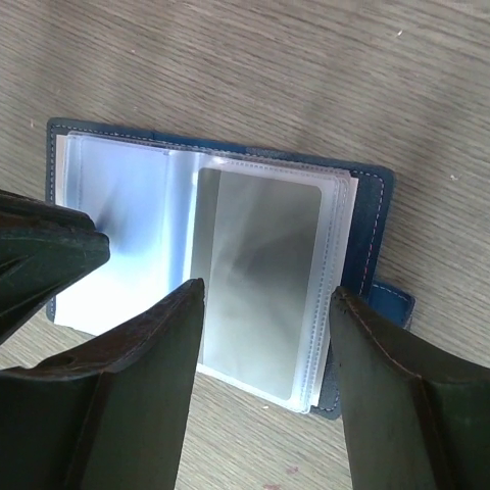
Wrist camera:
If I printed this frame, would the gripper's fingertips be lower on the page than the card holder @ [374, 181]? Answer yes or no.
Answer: yes
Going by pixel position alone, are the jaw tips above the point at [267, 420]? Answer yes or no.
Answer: yes
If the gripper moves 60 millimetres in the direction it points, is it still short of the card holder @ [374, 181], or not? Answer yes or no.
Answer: no
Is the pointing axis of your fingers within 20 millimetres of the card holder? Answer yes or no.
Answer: no
